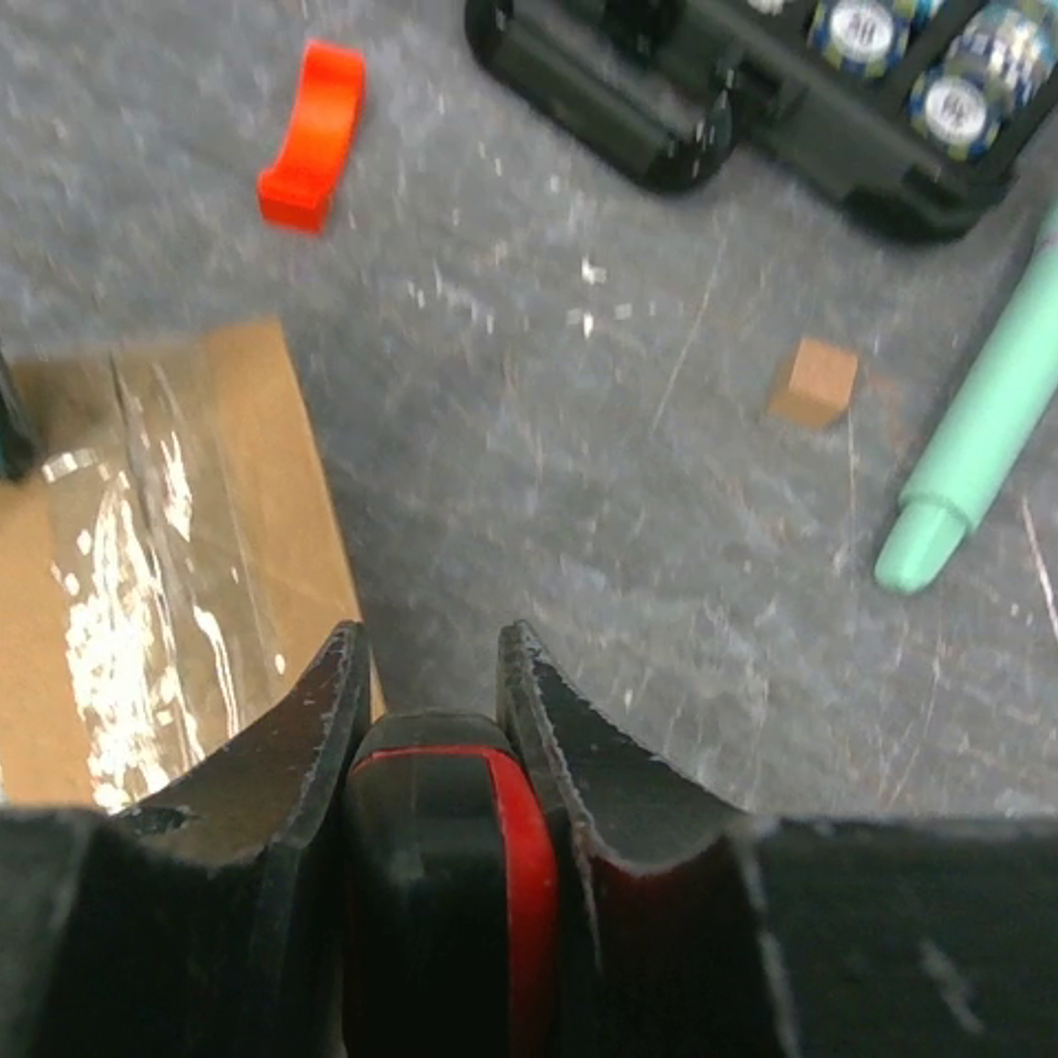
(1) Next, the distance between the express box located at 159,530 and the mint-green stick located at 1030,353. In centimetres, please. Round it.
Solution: 35 cm
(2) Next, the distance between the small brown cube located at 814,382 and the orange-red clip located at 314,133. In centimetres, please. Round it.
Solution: 24 cm
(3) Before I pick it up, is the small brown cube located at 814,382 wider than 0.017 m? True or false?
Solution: true
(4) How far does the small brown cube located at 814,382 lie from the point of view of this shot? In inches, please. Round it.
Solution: 15 in
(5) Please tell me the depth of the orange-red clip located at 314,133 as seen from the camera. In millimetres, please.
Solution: 410 mm
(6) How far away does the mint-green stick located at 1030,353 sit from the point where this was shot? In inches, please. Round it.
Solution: 15 in
